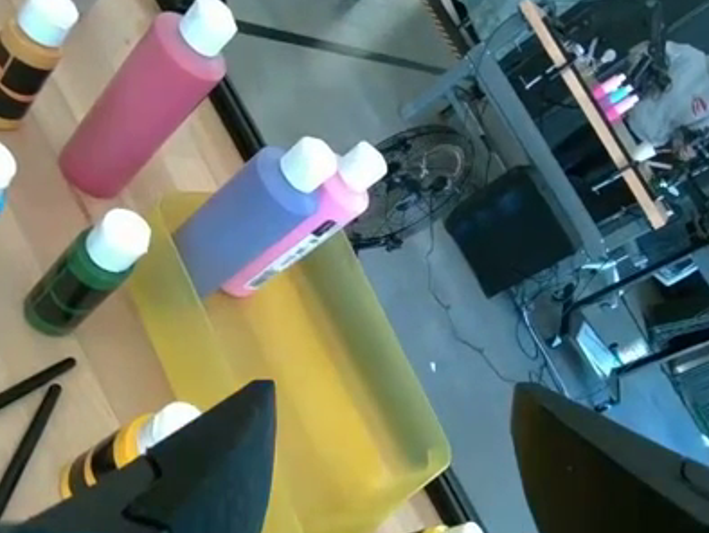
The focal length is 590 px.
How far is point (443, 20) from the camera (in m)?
4.660
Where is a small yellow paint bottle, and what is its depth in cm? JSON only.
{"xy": [130, 440], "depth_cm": 27.8}
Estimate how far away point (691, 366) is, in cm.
452.8
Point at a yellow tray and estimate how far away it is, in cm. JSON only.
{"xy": [303, 335], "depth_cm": 51.6}
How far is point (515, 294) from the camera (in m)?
3.123
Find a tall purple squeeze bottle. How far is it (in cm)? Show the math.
Location: (263, 204)
Edge pixels: (230, 180), (279, 239)
Span in the image = √((279 - 230)² + (239 - 180)²) = 77 px
Actual span ≈ 4.7 cm
Distance from the camera = focal length · actual span / span in the image = 590 · 4.7 / 77 = 36.0 cm
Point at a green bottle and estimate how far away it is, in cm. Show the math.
Location: (90, 269)
Edge pixels: (66, 251), (109, 294)
Span in the image = √((109 - 66)² + (294 - 251)²) = 61 px
Actual span ≈ 3.1 cm
Distance from the camera = focal length · actual span / span in the image = 590 · 3.1 / 61 = 30.0 cm
